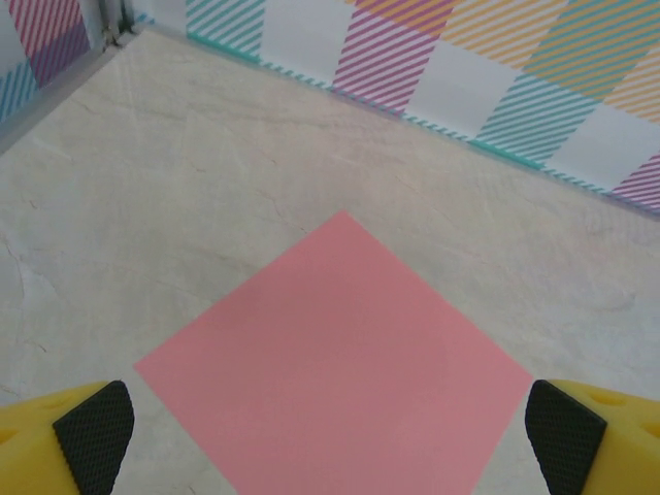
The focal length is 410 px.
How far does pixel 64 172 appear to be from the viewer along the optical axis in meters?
0.302

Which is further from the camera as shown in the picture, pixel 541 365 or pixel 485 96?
pixel 485 96

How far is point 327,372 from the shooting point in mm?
265

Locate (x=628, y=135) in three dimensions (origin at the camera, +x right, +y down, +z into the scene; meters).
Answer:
(0.314, -0.117, 0.413)

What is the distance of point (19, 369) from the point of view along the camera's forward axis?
225mm

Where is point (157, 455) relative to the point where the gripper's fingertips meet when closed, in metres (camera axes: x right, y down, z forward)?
(-0.091, 0.077, 0.125)

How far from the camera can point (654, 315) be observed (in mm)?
363

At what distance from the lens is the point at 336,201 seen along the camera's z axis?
1.146ft

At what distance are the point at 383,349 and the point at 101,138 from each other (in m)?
0.278

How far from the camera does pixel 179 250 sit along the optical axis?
289mm

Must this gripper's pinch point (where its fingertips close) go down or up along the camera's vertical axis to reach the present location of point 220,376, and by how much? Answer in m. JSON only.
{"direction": "down", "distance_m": 0.043}

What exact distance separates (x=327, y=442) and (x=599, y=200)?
394mm

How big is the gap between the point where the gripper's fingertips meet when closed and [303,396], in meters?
0.171

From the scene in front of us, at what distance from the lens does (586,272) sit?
37.3 cm

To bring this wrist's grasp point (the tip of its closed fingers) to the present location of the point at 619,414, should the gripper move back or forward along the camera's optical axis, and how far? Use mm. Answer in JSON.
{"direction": "back", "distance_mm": 22}

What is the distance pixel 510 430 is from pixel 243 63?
416 mm

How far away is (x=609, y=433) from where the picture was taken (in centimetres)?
6.7

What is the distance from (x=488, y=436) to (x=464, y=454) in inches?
0.89

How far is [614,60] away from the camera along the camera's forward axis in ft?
1.189

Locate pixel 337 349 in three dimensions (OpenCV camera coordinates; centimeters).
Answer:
(0.9, 6.8, 27.6)

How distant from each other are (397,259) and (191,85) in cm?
25.8

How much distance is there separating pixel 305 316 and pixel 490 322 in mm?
148

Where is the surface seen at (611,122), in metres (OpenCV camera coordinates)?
(0.292, -0.129, 0.407)

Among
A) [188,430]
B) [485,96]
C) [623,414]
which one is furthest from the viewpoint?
[485,96]

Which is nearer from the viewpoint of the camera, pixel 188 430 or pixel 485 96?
pixel 188 430

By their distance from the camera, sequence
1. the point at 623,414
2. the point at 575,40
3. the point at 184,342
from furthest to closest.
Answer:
the point at 575,40
the point at 184,342
the point at 623,414

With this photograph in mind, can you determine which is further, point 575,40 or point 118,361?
point 575,40
